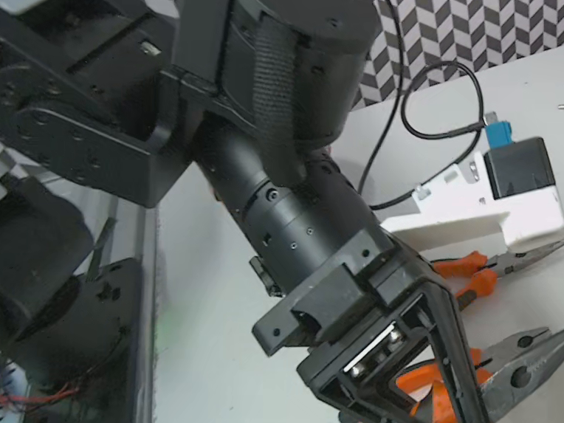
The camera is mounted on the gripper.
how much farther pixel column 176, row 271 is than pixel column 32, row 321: 12.6 centimeters.
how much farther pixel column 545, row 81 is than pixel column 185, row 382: 17.1 centimeters.
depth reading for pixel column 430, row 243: 23.8 centimeters.
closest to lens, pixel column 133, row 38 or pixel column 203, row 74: Pixel column 203, row 74.
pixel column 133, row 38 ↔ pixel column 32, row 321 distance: 22.3 centimeters.
